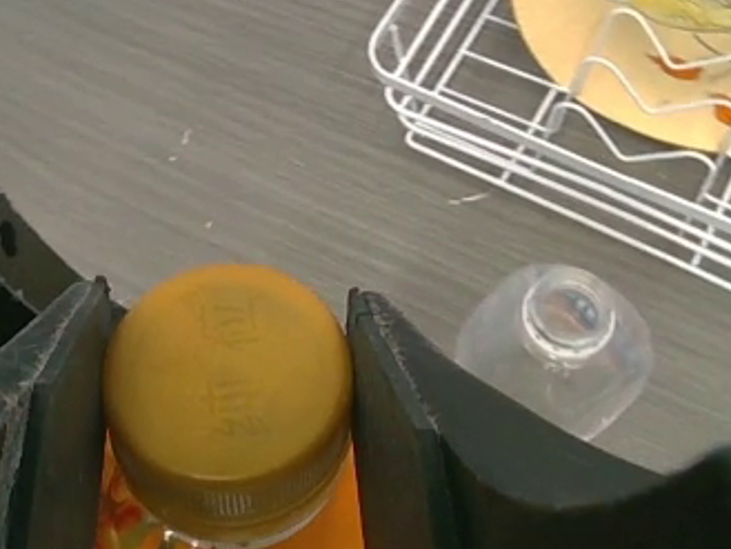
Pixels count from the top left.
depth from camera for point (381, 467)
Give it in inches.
Around 4.7 in.
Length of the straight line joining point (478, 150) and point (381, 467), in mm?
Around 433 mm.
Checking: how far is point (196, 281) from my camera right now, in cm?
Around 13.7 cm.
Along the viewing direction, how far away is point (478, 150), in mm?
Around 535 mm.
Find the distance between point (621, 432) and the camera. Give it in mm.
Around 481 mm.
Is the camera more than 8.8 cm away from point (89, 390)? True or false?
True.
